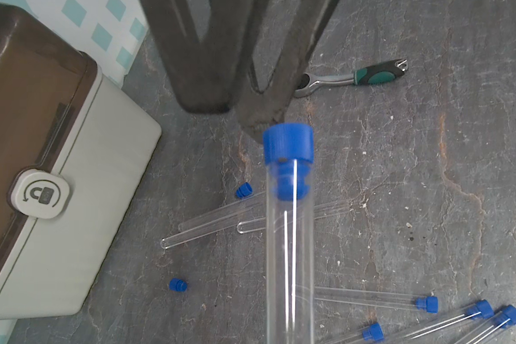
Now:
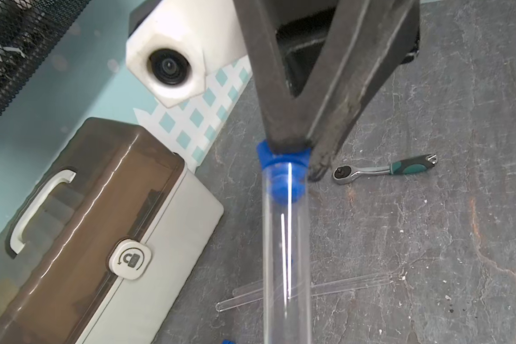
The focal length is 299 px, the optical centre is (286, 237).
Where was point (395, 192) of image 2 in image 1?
[359, 107]
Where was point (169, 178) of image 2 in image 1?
[78, 87]
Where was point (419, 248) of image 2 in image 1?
[382, 171]
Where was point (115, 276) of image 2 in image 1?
[24, 216]
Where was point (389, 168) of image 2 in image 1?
[353, 77]
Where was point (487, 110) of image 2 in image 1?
[468, 3]
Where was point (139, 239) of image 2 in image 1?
[49, 168]
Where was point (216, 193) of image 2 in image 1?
[150, 109]
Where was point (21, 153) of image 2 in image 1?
out of view
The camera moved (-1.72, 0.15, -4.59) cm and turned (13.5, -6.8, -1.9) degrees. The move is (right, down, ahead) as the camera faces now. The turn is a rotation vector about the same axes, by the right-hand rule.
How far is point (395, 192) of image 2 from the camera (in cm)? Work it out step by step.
In image 1: (359, 107)
Lens distortion: small, but non-square pixels can throw off triangulation
Depth ≈ 44.4 cm
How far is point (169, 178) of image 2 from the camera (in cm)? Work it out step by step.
In image 1: (78, 87)
Lens distortion: small, but non-square pixels can throw off triangulation
Depth ≈ 45.3 cm
